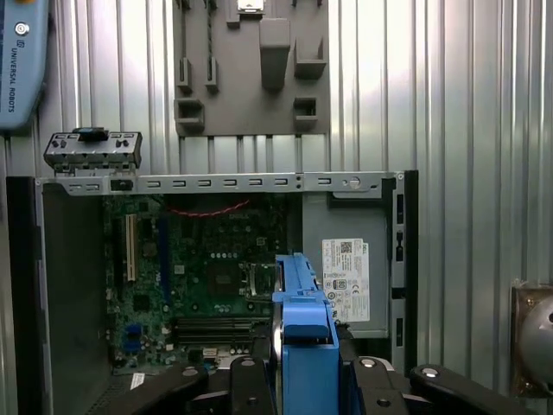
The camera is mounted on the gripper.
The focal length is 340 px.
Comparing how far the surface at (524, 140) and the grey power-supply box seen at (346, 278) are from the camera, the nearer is the grey power-supply box seen at (346, 278).
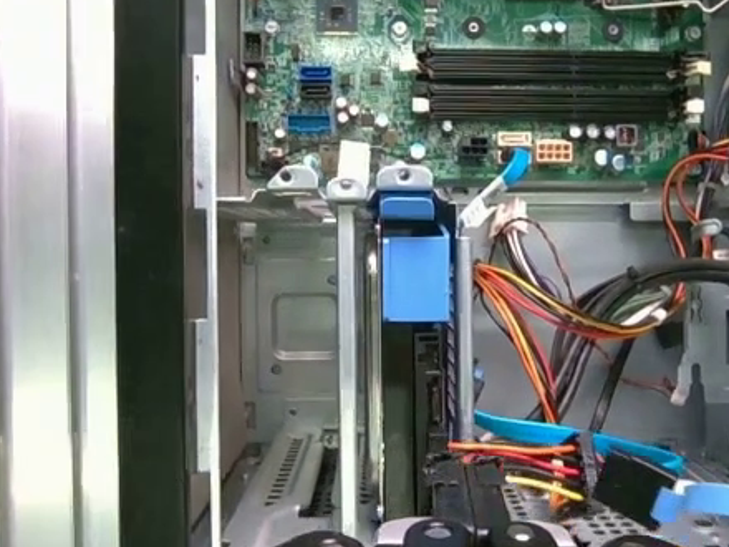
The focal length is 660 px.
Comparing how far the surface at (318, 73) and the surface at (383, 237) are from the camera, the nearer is the surface at (383, 237).
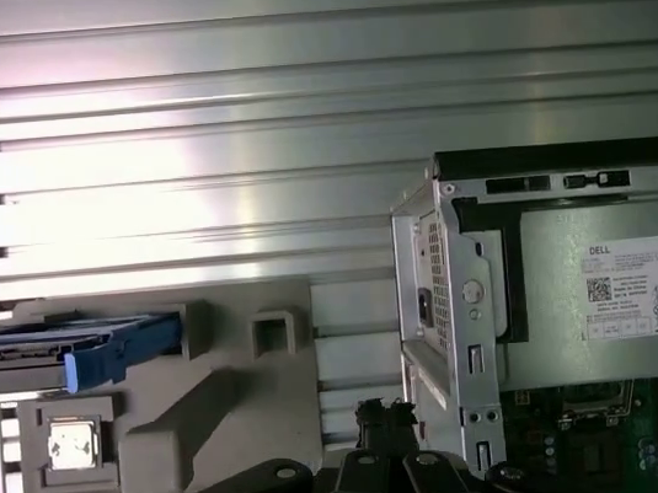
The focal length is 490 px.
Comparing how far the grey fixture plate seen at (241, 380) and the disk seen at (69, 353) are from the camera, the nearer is the disk.
